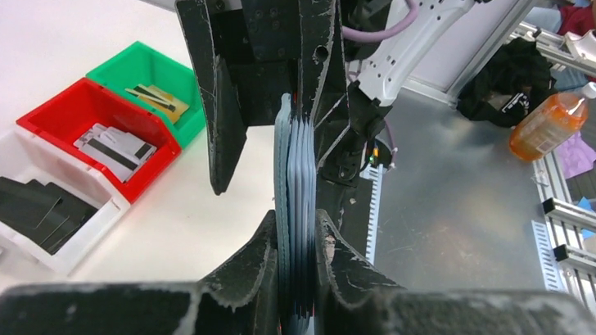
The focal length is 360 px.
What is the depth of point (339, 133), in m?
0.250
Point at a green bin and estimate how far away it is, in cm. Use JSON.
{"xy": [138, 66], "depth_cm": 62.5}
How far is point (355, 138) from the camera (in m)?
0.652
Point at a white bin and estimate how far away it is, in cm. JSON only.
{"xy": [20, 157], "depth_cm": 49.4}
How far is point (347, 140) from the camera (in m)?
0.656
